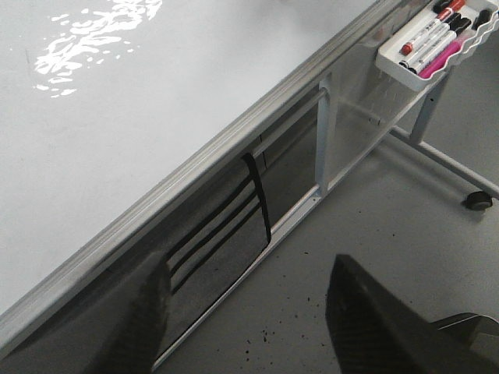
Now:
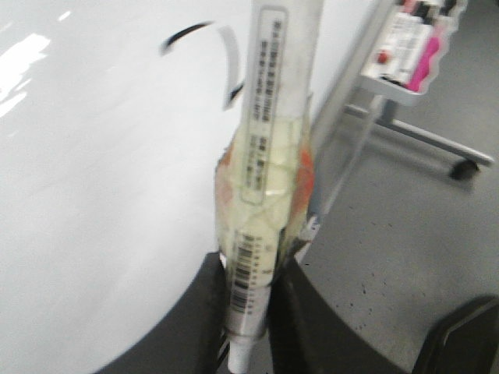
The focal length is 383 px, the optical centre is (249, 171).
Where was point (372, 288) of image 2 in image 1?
hidden
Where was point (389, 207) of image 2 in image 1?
[397, 218]
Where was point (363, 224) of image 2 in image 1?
[369, 227]
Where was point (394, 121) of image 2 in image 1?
[421, 142]
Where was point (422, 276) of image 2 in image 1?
[413, 286]
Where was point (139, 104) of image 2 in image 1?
out of view
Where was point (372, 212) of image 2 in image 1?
[380, 219]
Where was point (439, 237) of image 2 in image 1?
[438, 255]
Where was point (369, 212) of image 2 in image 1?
[378, 218]
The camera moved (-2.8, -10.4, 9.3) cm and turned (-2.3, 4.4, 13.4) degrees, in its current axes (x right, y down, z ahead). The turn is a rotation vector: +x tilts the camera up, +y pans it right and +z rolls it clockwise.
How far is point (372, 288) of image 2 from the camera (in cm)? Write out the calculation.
Same point in image 1: hidden, so can't triangulate
Depth: about 100.6 cm
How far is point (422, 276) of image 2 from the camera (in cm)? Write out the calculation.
Same point in image 1: (413, 286)
Lens distortion: small
Corrected for the turn = (413, 286) rotated by (2.3, -4.4, -13.4) degrees = (397, 230)
Shift in y = 230 - 276 = -46 px
Pixels from centre = 230 - 171 = 59 px
Depth = (focal length * move down - pixels from centre * move ahead) / shift = (383 * (-10.4) - 59 * 9.3) / (-46) = (-3983.2 - 548.7) / (-46) = -4531.9 / (-46) = 98.5 cm
